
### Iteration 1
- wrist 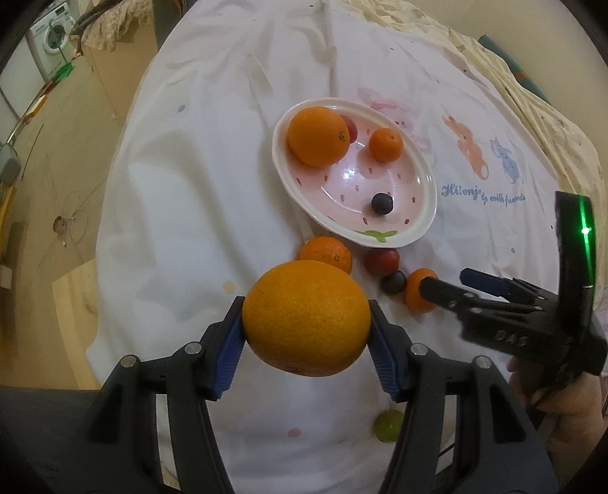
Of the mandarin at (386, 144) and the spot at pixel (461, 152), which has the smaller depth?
The mandarin at (386, 144)

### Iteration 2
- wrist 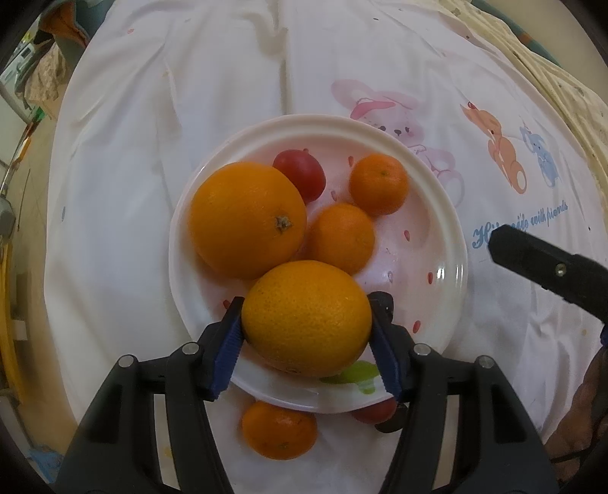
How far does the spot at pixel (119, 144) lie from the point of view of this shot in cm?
About 13.4 cm
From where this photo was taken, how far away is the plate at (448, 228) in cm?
About 15.4 cm
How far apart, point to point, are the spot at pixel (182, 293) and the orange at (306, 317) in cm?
About 7.3 cm
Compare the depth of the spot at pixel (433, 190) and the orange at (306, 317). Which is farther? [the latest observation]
The spot at pixel (433, 190)

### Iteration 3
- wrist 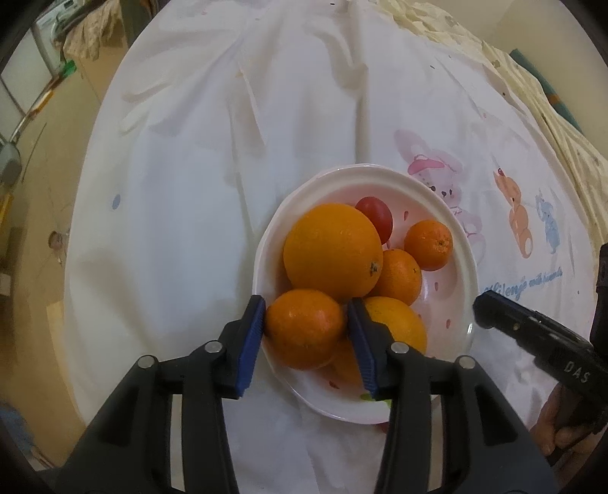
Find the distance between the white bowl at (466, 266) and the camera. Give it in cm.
About 18.3 cm
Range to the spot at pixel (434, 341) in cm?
About 17.1 cm
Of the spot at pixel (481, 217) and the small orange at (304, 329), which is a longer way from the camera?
The spot at pixel (481, 217)
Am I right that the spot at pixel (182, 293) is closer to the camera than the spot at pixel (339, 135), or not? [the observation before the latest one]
Yes
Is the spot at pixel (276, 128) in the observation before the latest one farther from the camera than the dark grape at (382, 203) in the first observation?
No
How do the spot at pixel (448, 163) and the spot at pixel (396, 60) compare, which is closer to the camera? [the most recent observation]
The spot at pixel (448, 163)
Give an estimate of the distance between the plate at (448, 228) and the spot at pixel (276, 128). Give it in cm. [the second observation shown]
About 14.7 cm
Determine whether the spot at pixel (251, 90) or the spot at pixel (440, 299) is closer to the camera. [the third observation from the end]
The spot at pixel (440, 299)
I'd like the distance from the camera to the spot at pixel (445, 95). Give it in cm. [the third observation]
About 27.3 cm
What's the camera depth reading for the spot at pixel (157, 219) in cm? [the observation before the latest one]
About 13.3 cm
